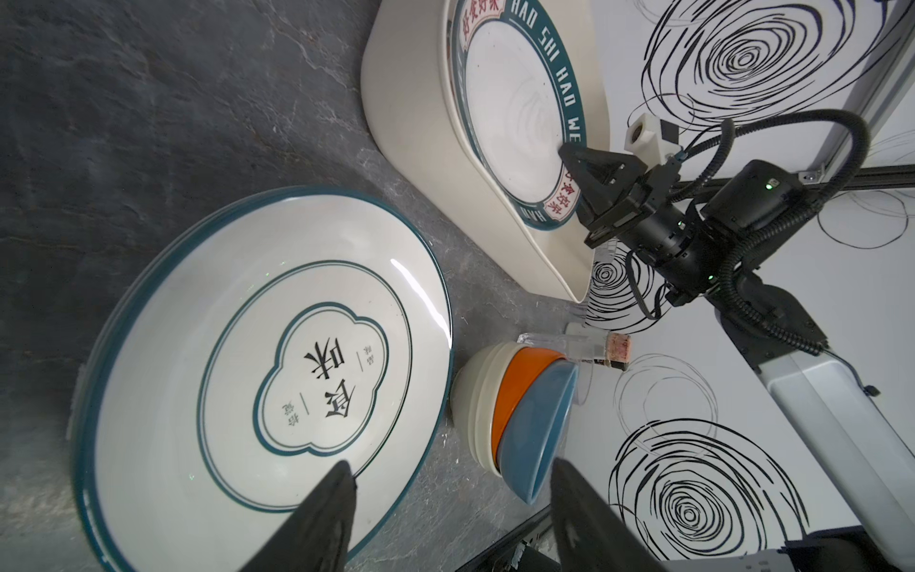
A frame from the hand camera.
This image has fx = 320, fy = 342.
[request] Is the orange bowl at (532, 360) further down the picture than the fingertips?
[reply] No.
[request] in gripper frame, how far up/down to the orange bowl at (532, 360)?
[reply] Shift 8.5 centimetres down.
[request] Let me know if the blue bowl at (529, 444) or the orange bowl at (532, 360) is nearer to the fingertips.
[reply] It's the blue bowl.
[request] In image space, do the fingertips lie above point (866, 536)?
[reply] Yes.
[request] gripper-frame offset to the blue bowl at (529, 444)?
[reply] You'd move 5.8 centimetres right, 11.4 centimetres down and 10.3 centimetres forward.
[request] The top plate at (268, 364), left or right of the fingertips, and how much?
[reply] 9.2 centimetres left or so.
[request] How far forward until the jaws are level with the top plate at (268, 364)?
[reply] The top plate at (268, 364) is 6.8 centimetres ahead.
